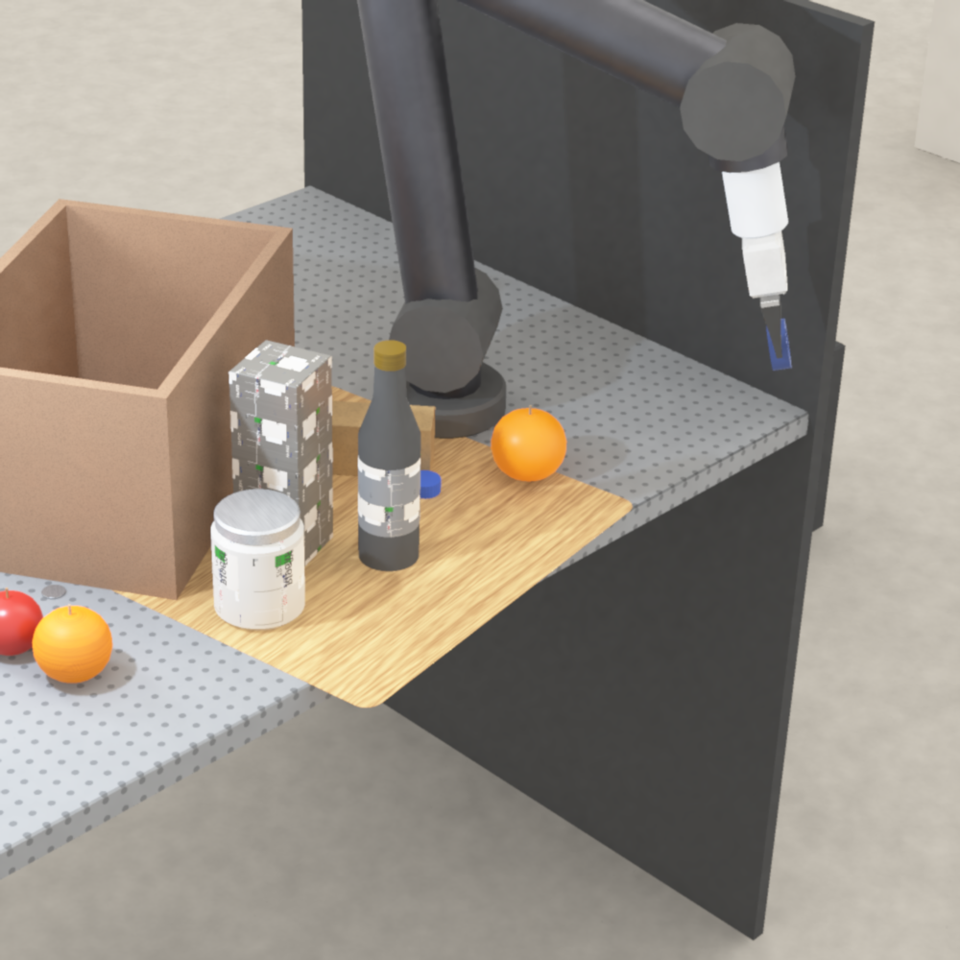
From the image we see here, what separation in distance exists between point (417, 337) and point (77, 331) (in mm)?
384

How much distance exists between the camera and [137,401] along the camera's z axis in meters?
2.034

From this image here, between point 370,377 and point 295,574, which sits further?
point 370,377

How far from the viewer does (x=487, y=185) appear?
273.1 centimetres

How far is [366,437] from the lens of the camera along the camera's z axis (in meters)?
2.127

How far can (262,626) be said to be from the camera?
6.860ft

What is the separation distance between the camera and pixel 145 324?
2.429 metres

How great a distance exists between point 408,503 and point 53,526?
0.338 metres

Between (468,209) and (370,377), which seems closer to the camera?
(370,377)

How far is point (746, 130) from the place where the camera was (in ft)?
7.157

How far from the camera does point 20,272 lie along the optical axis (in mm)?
2284

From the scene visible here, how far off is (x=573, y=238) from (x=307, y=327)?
1.088 ft

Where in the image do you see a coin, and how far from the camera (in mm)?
(53, 591), 2143 mm

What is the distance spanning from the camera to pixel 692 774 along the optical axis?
9.351ft

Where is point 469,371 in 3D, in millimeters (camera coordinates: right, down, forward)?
(-11, -115, 2374)

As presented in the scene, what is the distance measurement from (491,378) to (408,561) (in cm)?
33.8

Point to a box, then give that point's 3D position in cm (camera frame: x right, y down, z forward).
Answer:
(286, 432), at (-18.2, -4.5, 211.0)

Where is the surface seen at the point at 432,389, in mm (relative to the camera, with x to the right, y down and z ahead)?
(-51, -97, 2395)

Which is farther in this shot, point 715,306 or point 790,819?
point 790,819
